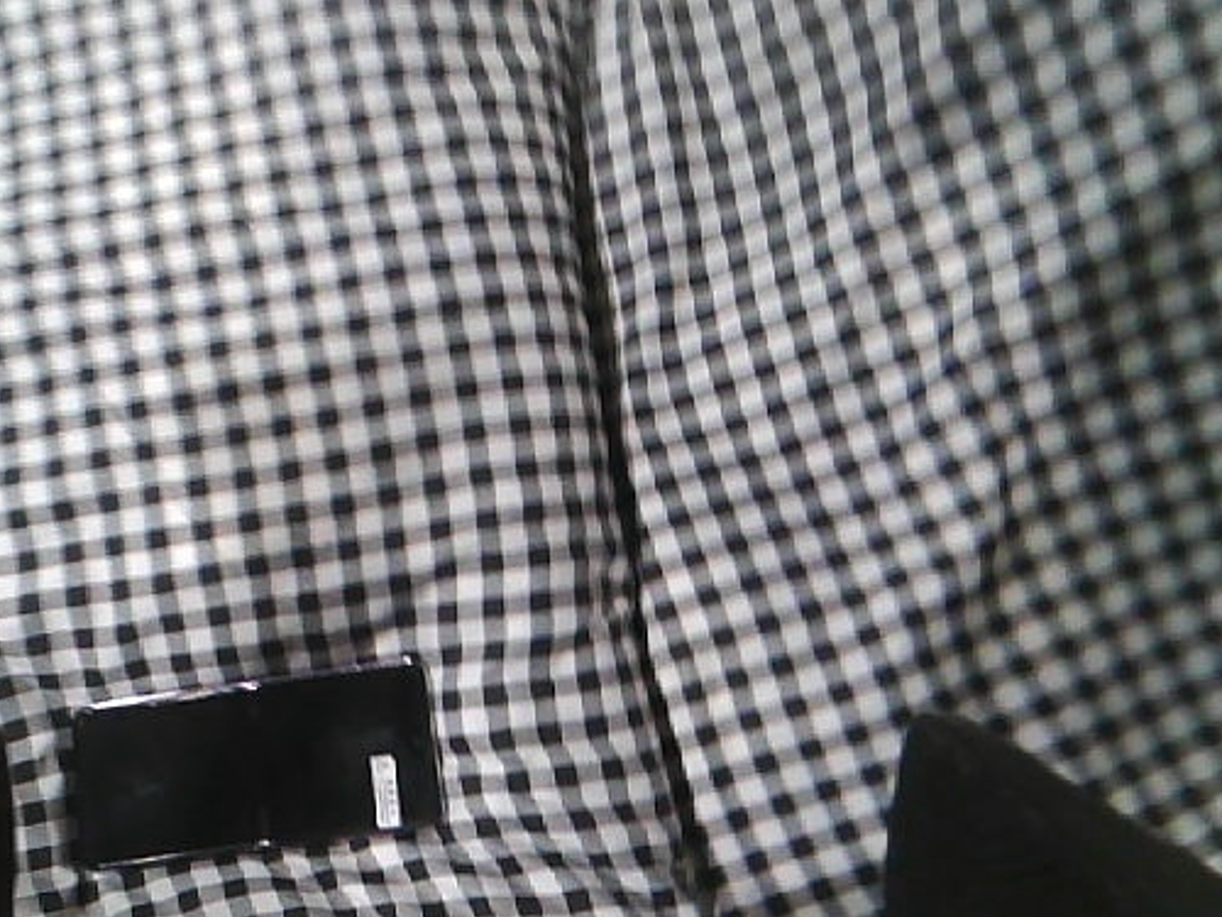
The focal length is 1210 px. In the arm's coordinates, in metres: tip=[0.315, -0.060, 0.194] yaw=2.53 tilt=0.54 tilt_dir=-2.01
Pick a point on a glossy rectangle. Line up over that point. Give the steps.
Glossy rectangle: pixel (260, 761)
Going straight down, the gripper lands at: (540, 732)
Error right in the image ≈ -0.127 m
Error up in the image ≈ -0.016 m
Image right, in the arm's axes = (cos(yaw), sin(yaw)) = (cos(2.53), sin(2.53)) = (-0.819, 0.574)
Image up, in the arm's axes = (-sin(yaw), cos(yaw)) = (-0.574, -0.819)
Move = error right · image right + error up · image up = -0.127 · (-0.819, 0.574) + (-0.016) · (-0.574, -0.819) = (0.113, -0.060) m
Goal = tip + move = (0.315, -0.060) + (0.113, -0.060) = (0.428, -0.120) m
Length of the move = √(0.113² + (-0.060)²) = 0.128 m
Lined up before moving (within 0.02 m)? 0.128 ≥ 0.02, so no
